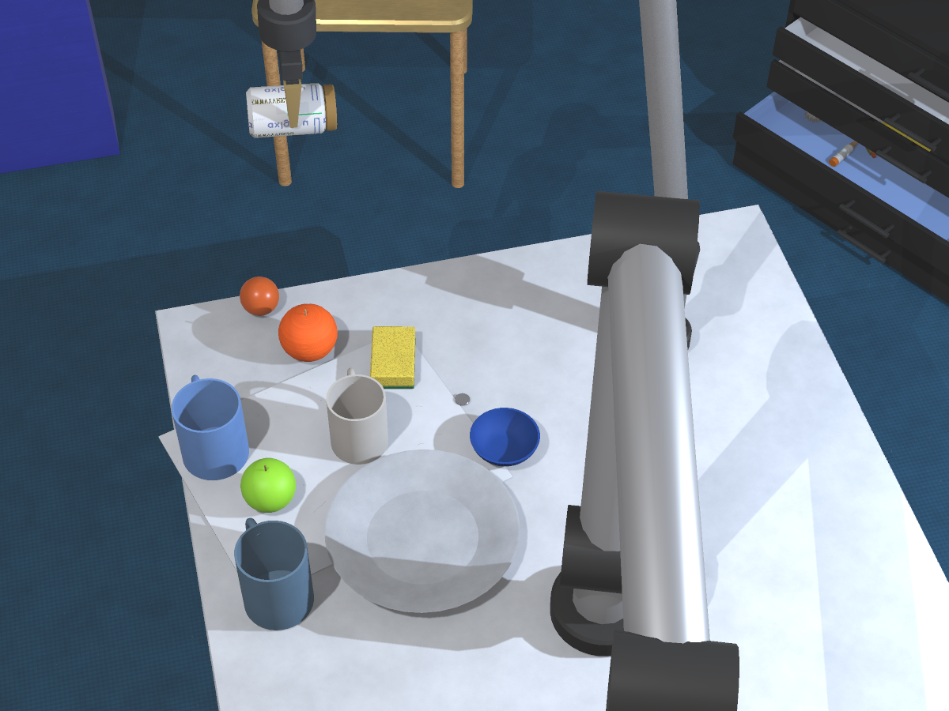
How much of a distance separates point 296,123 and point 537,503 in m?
0.595

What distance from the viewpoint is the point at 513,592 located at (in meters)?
2.068

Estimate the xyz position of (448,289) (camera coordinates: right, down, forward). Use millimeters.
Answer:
(-38, -97, 2400)

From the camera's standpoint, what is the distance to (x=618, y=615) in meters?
1.989

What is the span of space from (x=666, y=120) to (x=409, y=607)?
68.0 cm

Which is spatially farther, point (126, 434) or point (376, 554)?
point (126, 434)

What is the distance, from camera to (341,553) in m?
2.081

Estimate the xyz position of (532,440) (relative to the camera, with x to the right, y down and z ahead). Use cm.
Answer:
(7.8, 11.5, 220.0)

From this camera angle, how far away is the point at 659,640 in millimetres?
1406

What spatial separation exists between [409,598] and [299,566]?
0.536 ft

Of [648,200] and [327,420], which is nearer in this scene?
[648,200]

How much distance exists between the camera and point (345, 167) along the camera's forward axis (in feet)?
11.865

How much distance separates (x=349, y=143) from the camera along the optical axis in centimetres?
366.6

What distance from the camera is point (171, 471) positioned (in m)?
3.084

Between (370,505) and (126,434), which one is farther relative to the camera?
(126,434)

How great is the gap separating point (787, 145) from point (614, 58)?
61.1 centimetres

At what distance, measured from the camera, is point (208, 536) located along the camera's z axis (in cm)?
212.2
